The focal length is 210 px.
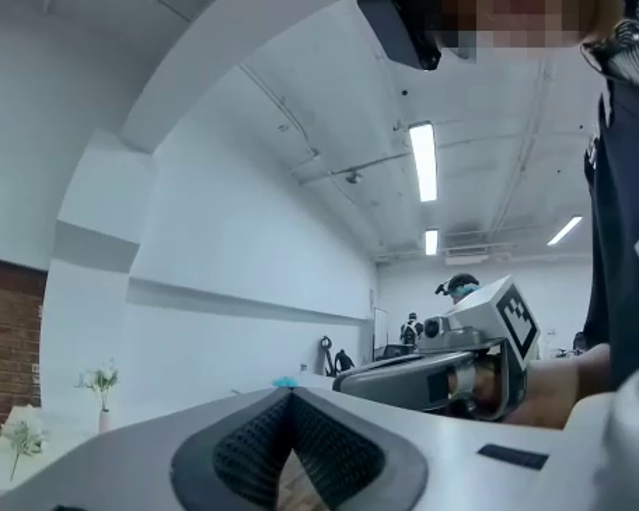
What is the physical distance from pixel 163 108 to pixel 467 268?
5972 millimetres

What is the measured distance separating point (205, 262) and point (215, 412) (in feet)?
4.744

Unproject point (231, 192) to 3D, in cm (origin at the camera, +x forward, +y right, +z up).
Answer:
(164.7, -70.4, 53.8)

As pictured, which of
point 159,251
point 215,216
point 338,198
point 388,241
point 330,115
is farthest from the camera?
point 388,241

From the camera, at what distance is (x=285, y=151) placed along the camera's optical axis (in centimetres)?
224.9

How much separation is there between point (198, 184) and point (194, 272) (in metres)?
0.648

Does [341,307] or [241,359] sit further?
[341,307]

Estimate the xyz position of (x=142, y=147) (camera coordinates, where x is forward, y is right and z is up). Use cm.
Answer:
(85.5, -90.2, 61.6)

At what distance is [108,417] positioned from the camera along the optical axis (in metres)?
0.400

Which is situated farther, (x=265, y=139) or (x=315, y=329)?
(x=315, y=329)

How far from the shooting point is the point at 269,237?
6.520ft

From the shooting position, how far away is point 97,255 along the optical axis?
0.671 metres

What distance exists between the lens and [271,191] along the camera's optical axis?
2131 millimetres

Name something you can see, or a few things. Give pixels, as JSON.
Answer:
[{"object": "white table", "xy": [65, 436]}]

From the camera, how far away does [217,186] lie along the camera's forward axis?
152.1 cm

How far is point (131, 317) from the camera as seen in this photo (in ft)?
2.998

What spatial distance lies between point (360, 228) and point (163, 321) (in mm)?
3498

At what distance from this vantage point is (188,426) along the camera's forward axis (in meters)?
0.052
